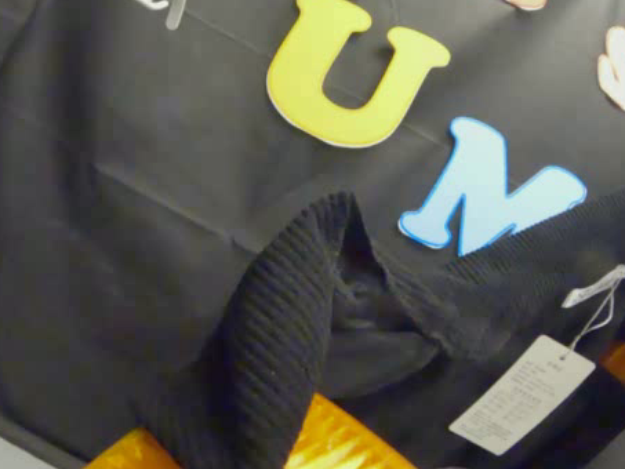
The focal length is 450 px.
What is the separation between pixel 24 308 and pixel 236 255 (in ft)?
1.620

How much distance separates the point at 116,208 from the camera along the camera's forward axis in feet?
2.586

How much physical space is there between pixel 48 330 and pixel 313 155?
699mm

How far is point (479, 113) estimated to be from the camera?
2.460 feet

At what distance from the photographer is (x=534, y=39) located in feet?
2.303

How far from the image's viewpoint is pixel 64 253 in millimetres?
788

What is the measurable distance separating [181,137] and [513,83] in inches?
25.24

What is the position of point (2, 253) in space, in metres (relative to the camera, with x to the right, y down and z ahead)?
(-0.650, 0.074, 0.772)

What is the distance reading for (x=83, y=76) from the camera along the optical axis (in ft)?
2.338

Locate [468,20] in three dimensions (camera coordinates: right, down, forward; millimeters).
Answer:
(324, -453, 728)

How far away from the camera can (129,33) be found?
0.706 metres

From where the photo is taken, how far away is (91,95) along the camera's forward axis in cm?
72.5

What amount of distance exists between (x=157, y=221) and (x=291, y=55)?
17.99 inches

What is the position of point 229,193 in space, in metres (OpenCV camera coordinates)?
(-0.153, -0.084, 0.801)

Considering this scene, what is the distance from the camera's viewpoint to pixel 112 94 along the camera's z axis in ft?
2.393

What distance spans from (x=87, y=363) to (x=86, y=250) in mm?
292

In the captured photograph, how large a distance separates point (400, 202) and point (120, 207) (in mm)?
528

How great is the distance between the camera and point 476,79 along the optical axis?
0.741 metres
